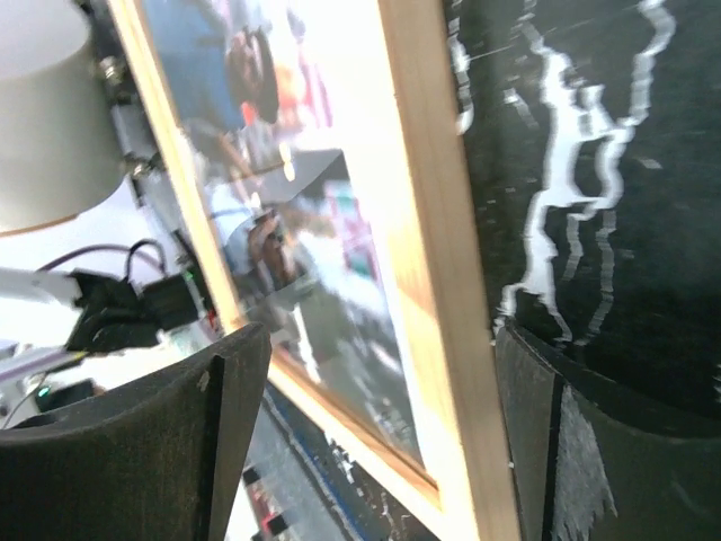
Let me know the depth of the surface at column 192, row 201. That's 40.0 cm.
Is it more than 7 cm from the camera to the rail at column 429, row 225? Yep
i need the depth for the surface at column 346, row 56 About 13.6 cm from the camera.
